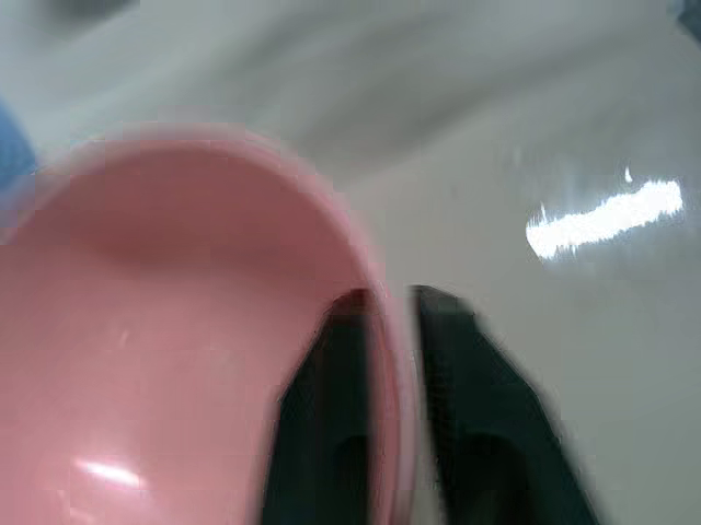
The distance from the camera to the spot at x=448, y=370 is 7 centimeters.
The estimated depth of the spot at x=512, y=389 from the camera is 7 centimeters.
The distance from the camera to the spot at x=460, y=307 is 8 centimeters.
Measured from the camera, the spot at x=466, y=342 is 7 centimeters away.
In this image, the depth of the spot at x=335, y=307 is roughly 9 centimeters.
